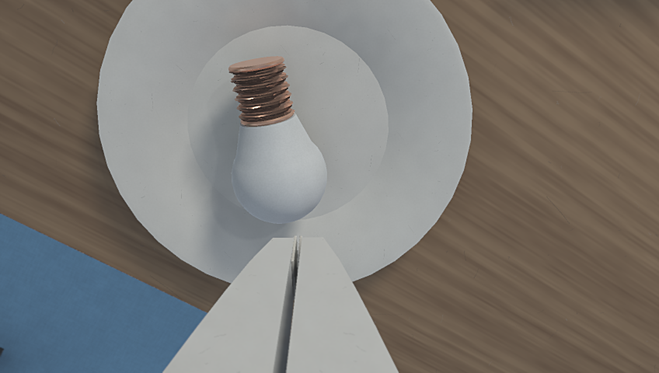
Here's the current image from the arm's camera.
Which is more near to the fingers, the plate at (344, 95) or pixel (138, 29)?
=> the plate
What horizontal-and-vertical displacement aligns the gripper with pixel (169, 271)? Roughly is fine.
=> 3 inches left; 3 inches down
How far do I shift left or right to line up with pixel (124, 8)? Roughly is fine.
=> 3 inches left
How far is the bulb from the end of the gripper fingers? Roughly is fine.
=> approx. 3 inches
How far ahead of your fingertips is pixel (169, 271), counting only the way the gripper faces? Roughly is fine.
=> approx. 4 inches
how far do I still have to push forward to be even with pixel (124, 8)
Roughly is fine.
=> approx. 4 inches
